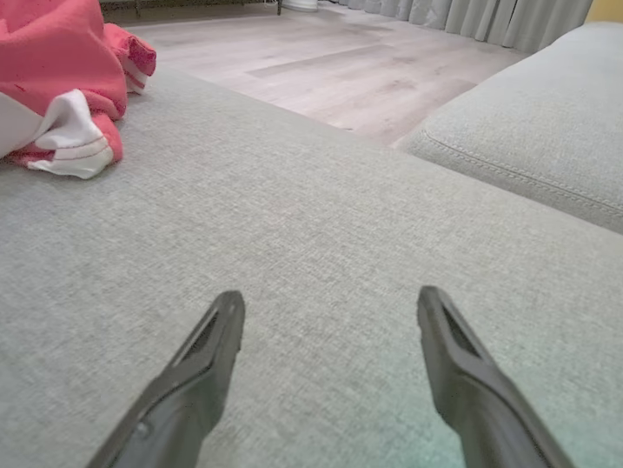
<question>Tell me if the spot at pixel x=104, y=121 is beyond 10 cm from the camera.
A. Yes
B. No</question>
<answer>A.</answer>
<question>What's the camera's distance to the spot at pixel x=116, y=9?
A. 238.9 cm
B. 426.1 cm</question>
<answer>A.</answer>
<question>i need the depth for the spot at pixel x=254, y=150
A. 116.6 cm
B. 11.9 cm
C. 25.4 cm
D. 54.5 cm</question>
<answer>C.</answer>
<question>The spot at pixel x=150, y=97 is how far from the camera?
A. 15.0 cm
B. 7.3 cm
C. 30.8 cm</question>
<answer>C.</answer>
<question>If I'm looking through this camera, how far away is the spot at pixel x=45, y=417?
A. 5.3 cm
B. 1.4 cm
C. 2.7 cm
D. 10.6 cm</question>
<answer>D.</answer>
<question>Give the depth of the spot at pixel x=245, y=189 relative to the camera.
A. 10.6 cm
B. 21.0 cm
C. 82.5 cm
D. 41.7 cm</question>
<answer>B.</answer>
